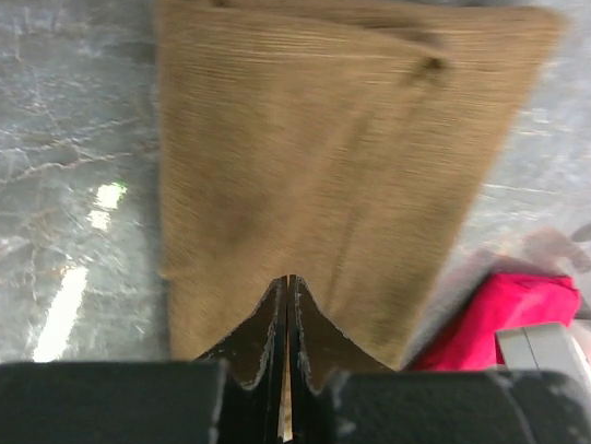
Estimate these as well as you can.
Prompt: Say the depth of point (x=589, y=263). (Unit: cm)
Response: 45.3 centimetres.

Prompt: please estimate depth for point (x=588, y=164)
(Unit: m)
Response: 0.292 metres.

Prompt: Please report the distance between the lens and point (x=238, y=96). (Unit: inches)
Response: 4.8 inches.

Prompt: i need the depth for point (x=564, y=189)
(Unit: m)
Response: 0.298 metres.

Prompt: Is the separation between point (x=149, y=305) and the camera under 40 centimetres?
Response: Yes.

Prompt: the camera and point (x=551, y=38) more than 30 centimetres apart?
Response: No.

